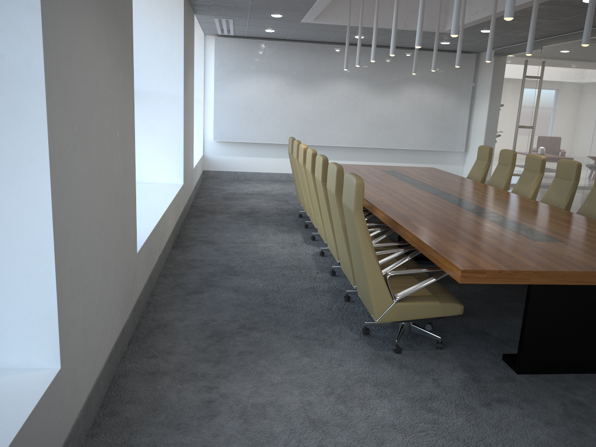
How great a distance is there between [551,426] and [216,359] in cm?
234

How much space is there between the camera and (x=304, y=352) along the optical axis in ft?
13.5

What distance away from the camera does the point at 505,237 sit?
14.7ft

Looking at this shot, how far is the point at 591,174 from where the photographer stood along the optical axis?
29.5 ft

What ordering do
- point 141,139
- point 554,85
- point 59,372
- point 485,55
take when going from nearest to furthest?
1. point 59,372
2. point 141,139
3. point 554,85
4. point 485,55

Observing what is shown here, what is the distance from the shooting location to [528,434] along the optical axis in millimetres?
3201

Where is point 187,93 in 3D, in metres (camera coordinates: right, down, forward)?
(-1.85, -2.19, 8.67)

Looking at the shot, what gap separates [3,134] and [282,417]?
2234mm

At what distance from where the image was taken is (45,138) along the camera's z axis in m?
2.28

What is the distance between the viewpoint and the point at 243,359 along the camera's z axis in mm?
3957

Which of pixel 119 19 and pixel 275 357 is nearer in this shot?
pixel 119 19

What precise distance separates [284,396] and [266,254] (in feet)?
11.1

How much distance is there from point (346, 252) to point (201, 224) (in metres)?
3.94

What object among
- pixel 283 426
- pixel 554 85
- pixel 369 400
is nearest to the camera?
pixel 283 426

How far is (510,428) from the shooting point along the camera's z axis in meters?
3.26

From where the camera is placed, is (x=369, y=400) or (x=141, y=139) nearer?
(x=369, y=400)

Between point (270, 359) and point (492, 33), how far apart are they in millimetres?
5351

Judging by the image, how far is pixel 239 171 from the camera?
13370mm

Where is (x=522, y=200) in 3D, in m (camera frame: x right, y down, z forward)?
(2.86, -0.29, 6.55)

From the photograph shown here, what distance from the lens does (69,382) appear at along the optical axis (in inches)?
105

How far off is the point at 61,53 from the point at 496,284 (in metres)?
5.20

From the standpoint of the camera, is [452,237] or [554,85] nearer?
[452,237]

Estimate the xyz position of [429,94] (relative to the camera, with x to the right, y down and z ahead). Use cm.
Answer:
(339, -332, 1329)
